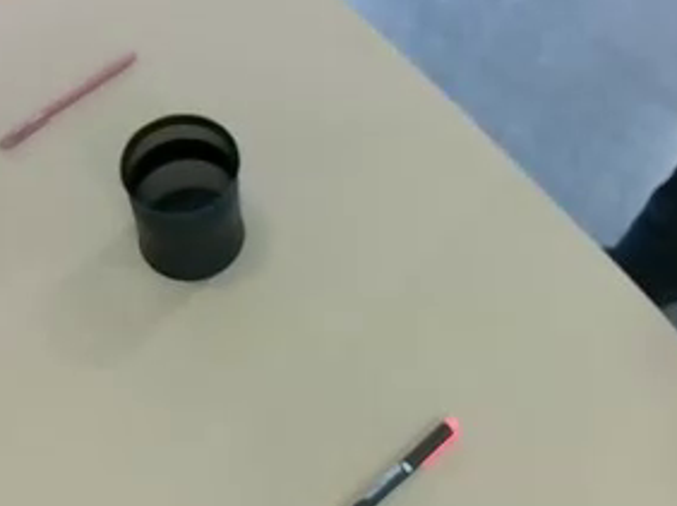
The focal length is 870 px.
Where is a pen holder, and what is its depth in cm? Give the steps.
Position in the image: (181, 159)
Endpoints: (176, 115), (187, 278)
Apparent span = √((187 − 176)² + (278 − 115)²) = 163 px
Physical span ≈ 11.9 cm
Depth = focal length × physical span / apparent span = 870 × 11.9 / 163 = 63.5 cm
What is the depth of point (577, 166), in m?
1.822
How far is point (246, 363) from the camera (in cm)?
62.6
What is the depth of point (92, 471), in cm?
59.3
